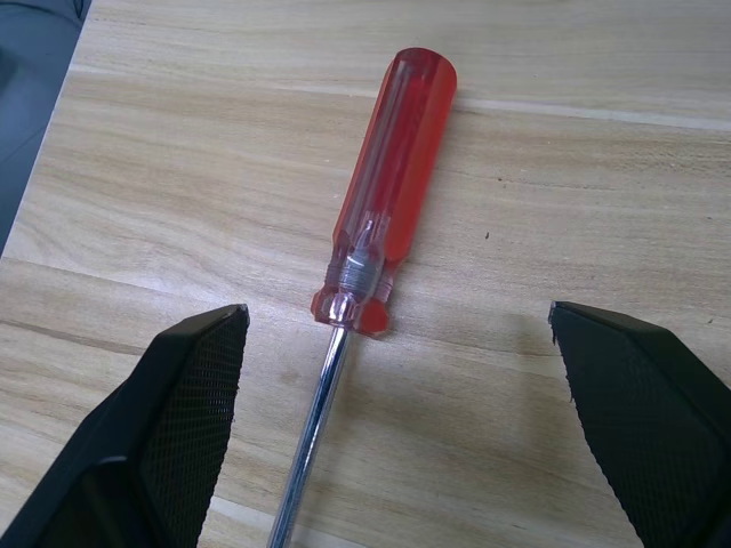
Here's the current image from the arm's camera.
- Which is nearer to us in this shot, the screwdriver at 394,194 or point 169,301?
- the screwdriver at 394,194
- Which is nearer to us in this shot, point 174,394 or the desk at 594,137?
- point 174,394
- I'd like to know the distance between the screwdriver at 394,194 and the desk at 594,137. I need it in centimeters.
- 6.5 cm
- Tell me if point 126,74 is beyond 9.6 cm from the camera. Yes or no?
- yes
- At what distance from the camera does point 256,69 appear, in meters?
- 0.170 m
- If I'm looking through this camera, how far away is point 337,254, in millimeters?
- 129 mm
